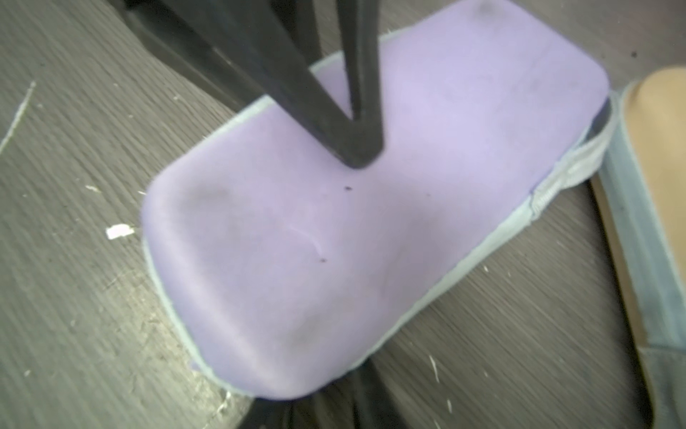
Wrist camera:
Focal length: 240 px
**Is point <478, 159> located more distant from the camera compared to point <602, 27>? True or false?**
False

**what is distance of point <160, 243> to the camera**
7.0 centimeters

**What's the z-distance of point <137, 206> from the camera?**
11.1 centimeters

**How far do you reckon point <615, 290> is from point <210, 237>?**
17.6 centimeters

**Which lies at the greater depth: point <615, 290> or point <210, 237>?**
Point <615, 290>

